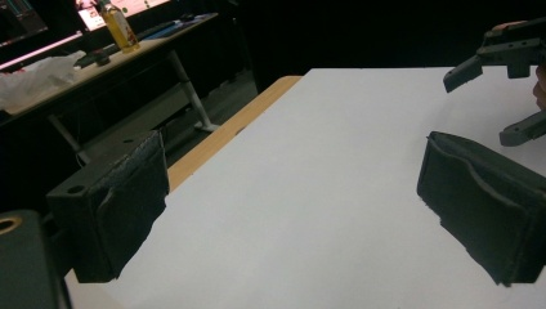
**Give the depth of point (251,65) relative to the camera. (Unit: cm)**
156.0 centimetres

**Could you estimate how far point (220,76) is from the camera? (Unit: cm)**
254.5 centimetres

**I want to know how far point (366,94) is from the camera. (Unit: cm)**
51.8 centimetres

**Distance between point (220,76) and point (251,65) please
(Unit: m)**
1.068 metres

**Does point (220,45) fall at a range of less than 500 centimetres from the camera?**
yep

